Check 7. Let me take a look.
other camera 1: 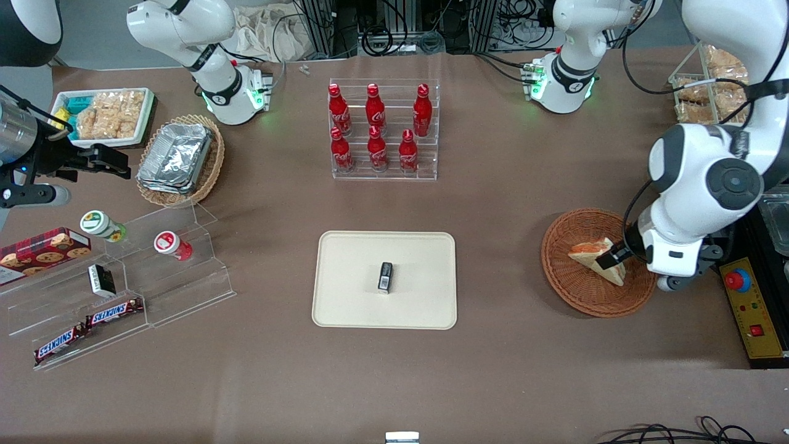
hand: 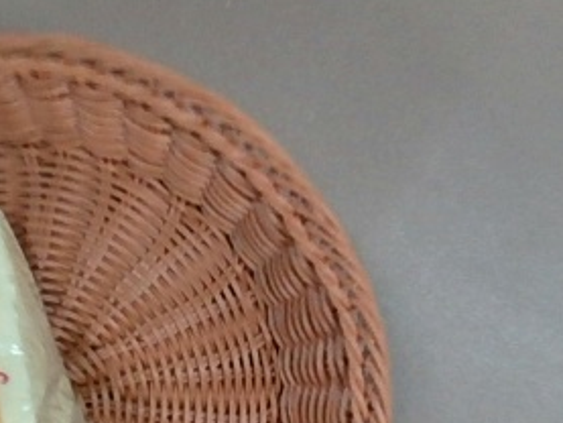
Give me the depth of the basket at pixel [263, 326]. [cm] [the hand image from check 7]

~34.0 centimetres

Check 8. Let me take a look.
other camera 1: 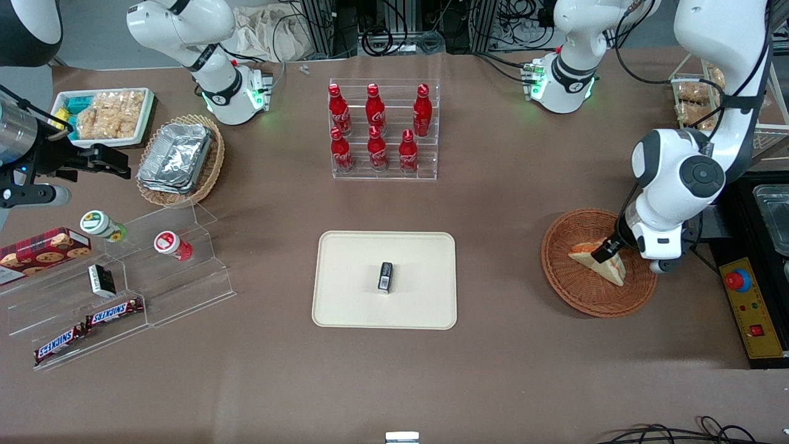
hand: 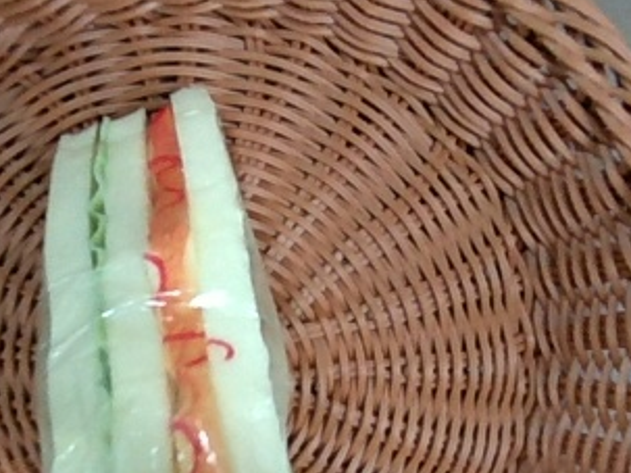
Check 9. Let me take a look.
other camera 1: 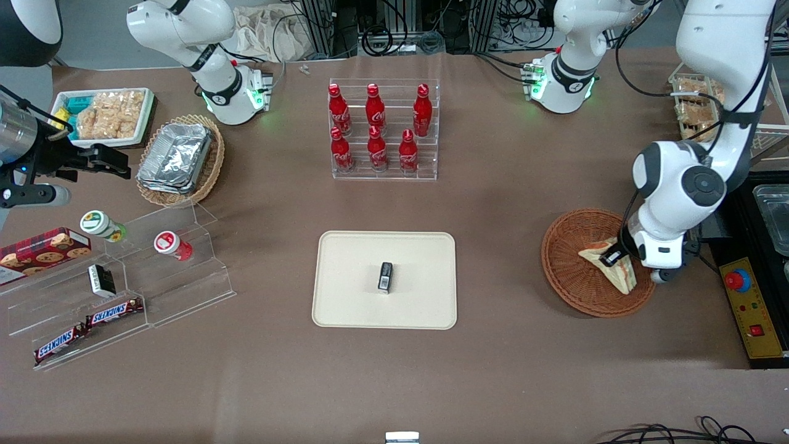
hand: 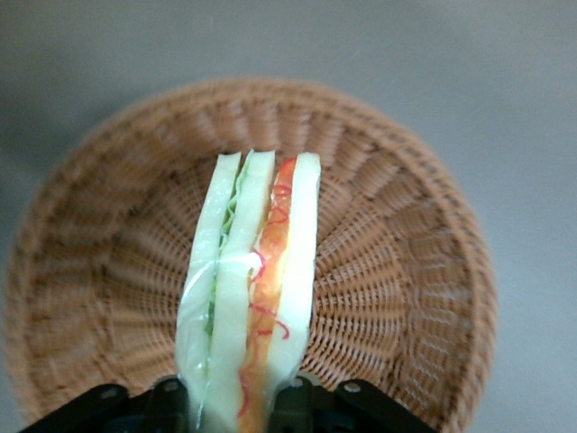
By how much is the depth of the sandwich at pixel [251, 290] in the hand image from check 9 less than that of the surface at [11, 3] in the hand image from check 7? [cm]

22.4 centimetres

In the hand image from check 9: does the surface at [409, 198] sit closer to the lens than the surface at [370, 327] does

Yes

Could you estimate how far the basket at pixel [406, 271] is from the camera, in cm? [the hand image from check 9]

~24.7 centimetres

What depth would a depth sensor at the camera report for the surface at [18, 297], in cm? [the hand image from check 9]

~19.5 centimetres

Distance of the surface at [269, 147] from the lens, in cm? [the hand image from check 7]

~29.5 centimetres

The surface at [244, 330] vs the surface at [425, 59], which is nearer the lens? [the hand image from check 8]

The surface at [244, 330]

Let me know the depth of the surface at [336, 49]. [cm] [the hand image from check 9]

~25.0 centimetres

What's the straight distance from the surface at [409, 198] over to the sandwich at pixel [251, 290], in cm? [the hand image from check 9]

~14.0 centimetres

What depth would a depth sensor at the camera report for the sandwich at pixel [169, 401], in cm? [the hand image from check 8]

~16.3 centimetres

